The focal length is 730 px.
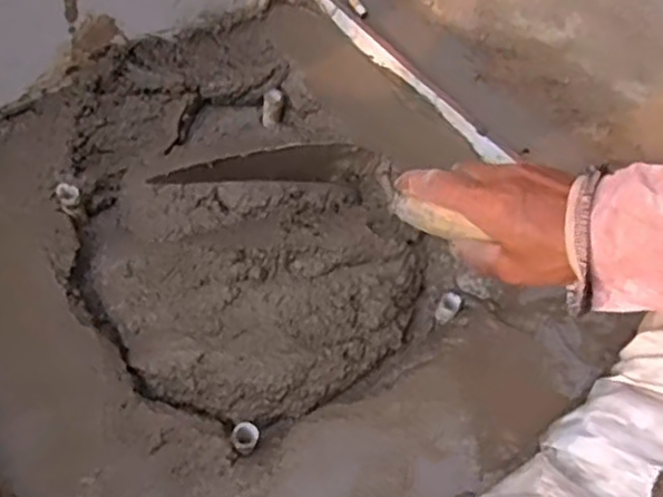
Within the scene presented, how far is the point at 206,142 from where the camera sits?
69.4 cm

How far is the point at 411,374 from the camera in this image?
56.0cm

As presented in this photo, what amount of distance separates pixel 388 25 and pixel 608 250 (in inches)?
15.57

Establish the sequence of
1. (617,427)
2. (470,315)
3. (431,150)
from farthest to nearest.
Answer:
(431,150) → (470,315) → (617,427)

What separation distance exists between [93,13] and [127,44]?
1.85 inches

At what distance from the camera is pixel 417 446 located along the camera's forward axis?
0.527 m

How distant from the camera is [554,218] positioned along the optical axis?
43.8 cm

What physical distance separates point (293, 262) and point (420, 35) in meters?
0.300

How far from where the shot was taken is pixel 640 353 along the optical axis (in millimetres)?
533

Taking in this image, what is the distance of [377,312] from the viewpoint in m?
0.575

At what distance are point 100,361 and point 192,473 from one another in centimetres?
11.0

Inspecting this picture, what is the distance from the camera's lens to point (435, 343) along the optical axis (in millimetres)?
582

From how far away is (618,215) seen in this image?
0.415 m

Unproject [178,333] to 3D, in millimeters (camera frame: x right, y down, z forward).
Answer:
(-115, 64, 549)

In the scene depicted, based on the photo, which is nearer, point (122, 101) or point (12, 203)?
point (12, 203)

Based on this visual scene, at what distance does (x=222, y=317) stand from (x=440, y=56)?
34.9 cm

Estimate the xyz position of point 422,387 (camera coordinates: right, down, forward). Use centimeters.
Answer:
(6.9, 10.5, 55.1)

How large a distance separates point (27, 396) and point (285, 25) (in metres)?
0.433

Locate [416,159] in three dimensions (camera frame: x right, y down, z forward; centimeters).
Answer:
(7.8, -8.1, 66.9)

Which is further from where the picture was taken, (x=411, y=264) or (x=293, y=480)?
(x=411, y=264)

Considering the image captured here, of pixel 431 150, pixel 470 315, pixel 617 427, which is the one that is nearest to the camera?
pixel 617 427

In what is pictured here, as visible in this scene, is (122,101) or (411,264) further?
(122,101)

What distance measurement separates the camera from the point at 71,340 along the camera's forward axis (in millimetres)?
547
